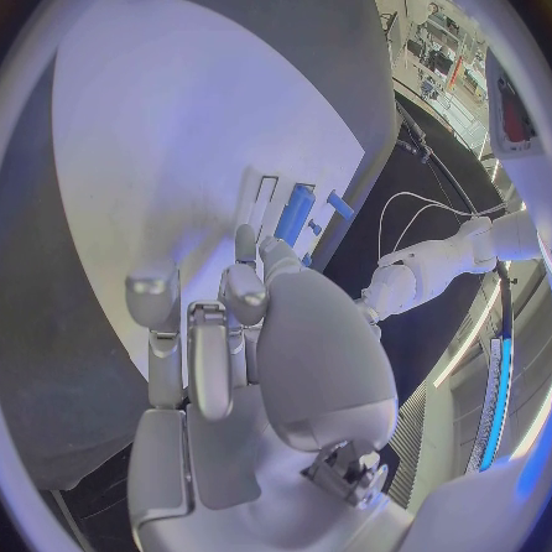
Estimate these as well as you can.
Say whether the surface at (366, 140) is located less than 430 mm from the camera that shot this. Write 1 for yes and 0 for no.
1
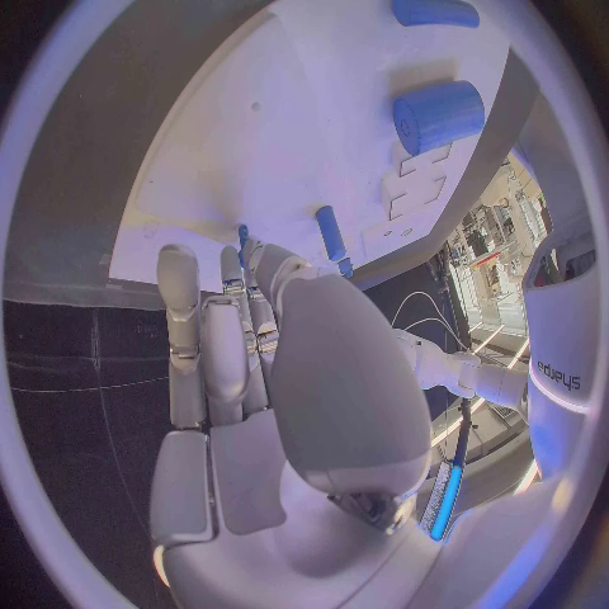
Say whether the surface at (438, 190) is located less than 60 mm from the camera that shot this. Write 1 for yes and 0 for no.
0
